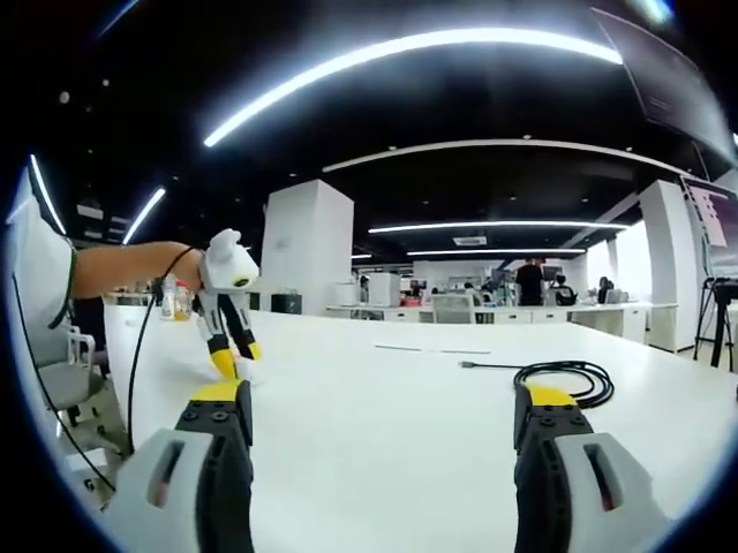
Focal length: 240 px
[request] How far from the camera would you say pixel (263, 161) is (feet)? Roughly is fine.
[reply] 9 ft
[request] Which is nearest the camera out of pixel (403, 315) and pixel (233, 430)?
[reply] Pixel (233, 430)
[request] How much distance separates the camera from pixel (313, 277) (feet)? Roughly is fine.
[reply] 10 ft
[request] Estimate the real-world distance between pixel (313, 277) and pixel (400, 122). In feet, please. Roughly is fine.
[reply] 7 ft
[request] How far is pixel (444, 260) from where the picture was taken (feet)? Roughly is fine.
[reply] 18 ft
